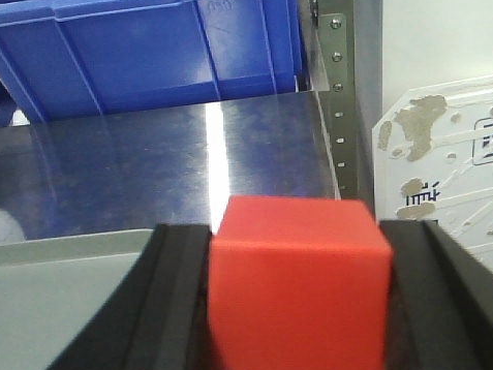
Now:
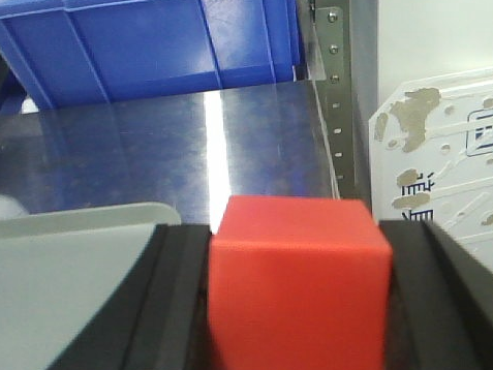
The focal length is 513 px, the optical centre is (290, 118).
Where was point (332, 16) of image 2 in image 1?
[335, 22]
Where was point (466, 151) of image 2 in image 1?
[473, 160]
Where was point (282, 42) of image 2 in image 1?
[284, 52]
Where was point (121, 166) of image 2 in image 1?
[114, 185]
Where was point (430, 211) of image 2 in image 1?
[435, 221]
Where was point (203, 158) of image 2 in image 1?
[200, 177]
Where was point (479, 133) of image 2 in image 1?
[485, 142]
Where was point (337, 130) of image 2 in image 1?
[340, 140]
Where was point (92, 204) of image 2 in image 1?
[83, 227]
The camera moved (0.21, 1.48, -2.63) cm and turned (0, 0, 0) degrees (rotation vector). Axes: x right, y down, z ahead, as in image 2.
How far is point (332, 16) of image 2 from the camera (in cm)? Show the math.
Match in image 1: (335, 22)
Lens distortion: small
With the camera's turn undone = (335, 22) rotated by (0, 0, 0) degrees = (335, 22)
Parallax in y = 22 - 16 = 6 px, too small to triangulate
Depth ≈ 70.3 cm
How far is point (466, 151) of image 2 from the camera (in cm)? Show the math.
Match in image 1: (473, 160)
Lens distortion: small
With the camera's turn undone = (473, 160) rotated by (0, 0, 0) degrees = (473, 160)
Parallax in y = 160 - 151 = 9 px, too small to triangulate
Depth ≈ 96.5 cm
